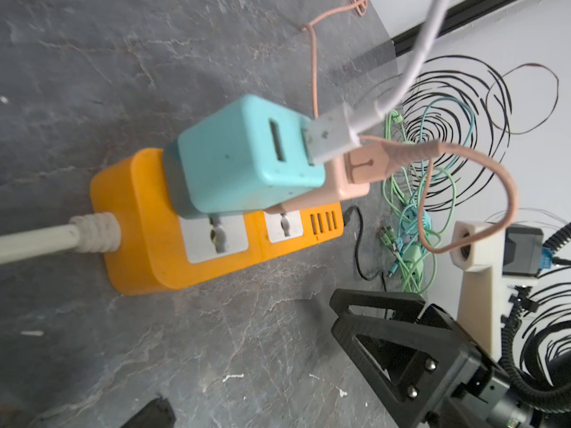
remaining gripper advance to the orange power strip (millimetres): 25
the orange power strip horizontal side vs hand: left
